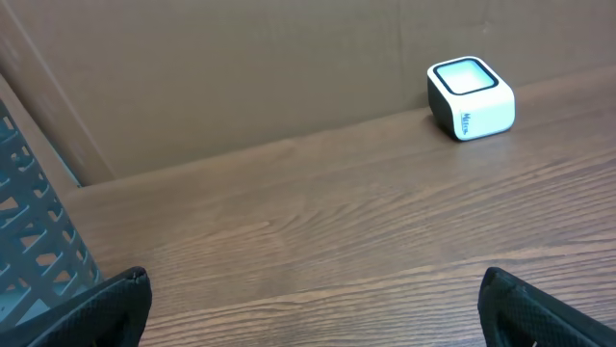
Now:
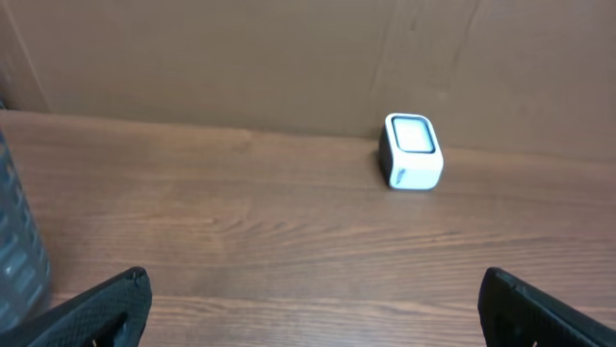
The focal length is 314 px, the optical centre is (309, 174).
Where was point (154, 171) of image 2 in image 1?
[206, 196]
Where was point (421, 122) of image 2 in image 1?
[470, 62]
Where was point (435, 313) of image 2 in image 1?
[574, 253]
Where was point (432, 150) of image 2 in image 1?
[494, 84]
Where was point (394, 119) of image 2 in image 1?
[436, 68]
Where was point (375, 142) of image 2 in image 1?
[427, 107]
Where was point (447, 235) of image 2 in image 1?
[551, 166]
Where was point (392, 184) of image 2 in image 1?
[459, 136]
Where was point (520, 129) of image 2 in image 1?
[602, 34]
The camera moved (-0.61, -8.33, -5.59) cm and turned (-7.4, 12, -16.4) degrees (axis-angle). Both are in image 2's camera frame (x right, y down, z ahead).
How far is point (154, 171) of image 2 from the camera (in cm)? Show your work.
In image 1: (206, 196)
Lens distortion: small
Without the rotation = (206, 196) rotated by (7.4, -12, 16.4) degrees = (130, 113)
Parallax in y = 113 − 171 = -58 px
Pixels from centre = 113 − 174 = -61 px
Depth = (focal length × move down − pixels from centre × move ahead) ÷ parallax = (314 × (-8.33) − (-61) × (-5.59)) ÷ (-58) = (-2615.62 − 340.99) ÷ (-58) = -2956.61 ÷ (-58) = 51.0 cm
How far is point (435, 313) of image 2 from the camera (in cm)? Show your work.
In image 1: (574, 253)
Lens distortion: small
Without the rotation = (574, 253) rotated by (7.4, -12, 16.4) degrees = (450, 256)
Parallax in y = 256 − 313 = -57 px
Pixels from centre = 256 − 174 = 82 px
Depth = (focal length × move down − pixels from centre × move ahead) ÷ parallax = (314 × (-8.33) − 82 × (-5.59)) ÷ (-57) = (-2615.62 − (-458.38)) ÷ (-57) = -2157.24 ÷ (-57) = 37.8 cm
